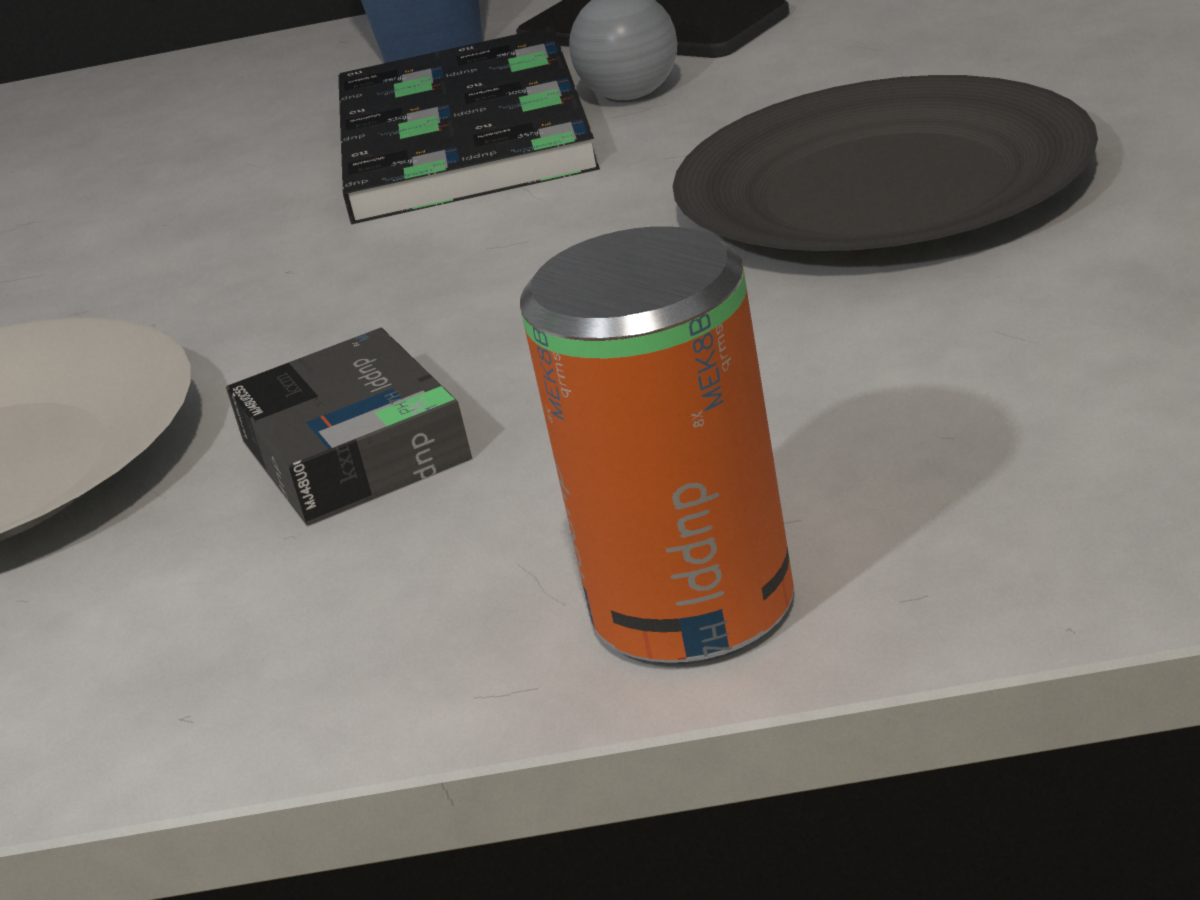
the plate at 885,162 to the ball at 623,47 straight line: 17.4 centimeters
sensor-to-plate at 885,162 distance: 88.4 centimeters
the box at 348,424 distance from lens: 71.3 centimeters
